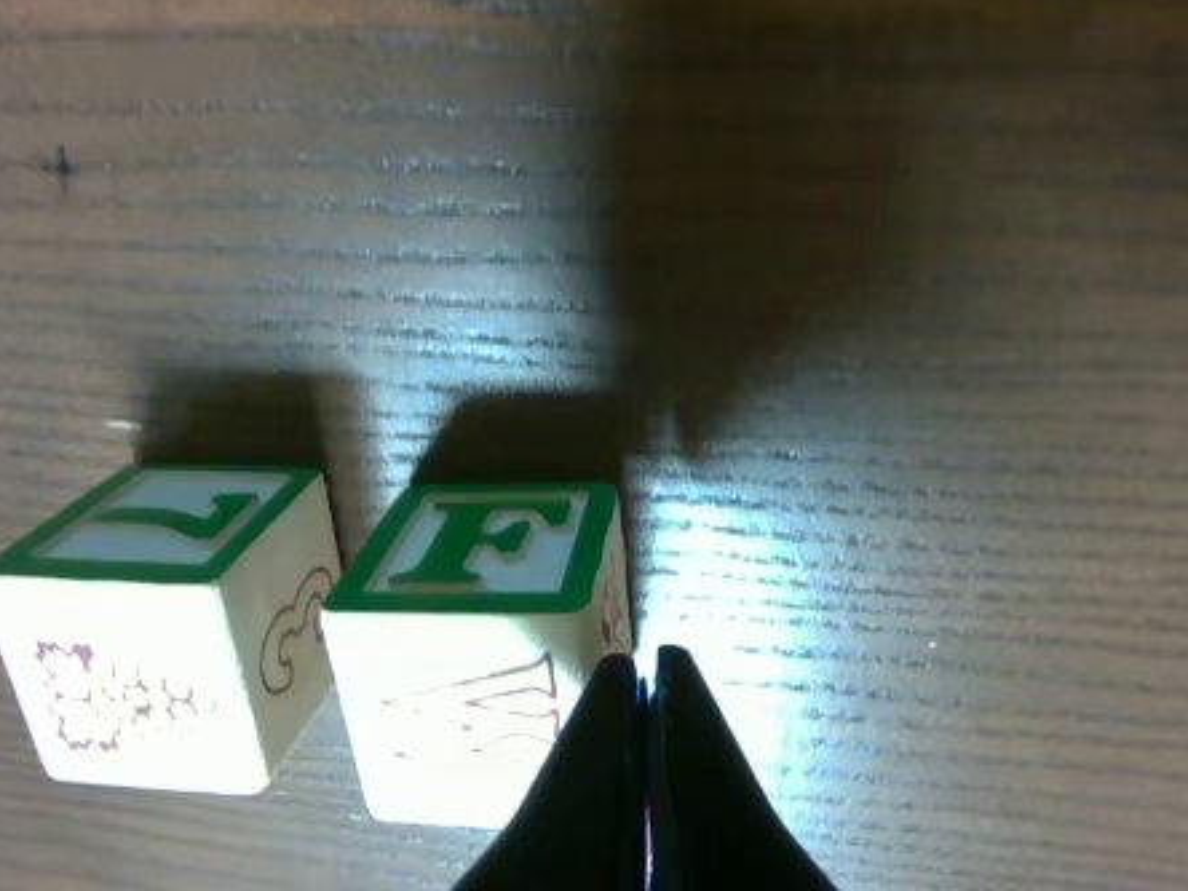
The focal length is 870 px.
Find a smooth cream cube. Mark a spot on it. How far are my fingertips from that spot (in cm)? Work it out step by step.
Where the fingertips would meet: pixel (627, 724), depth ≈ 9.5 cm
Smooth cream cube: pixel (151, 598), depth ≈ 9.7 cm
Forward = object depth - fingertip depth = 9.7 - 9.5 = 0.2 cm
Right of the fingertips ≈ -5.4 cm
Down from the fingertips ≈ -1.3 cm
Total distance = √(forward² + right² + down²) = √(0.2² + (-5.4)² + (-1.3)²) = 5.6 cm
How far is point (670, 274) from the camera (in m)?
0.10
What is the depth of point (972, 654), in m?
0.12
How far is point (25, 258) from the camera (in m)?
0.11
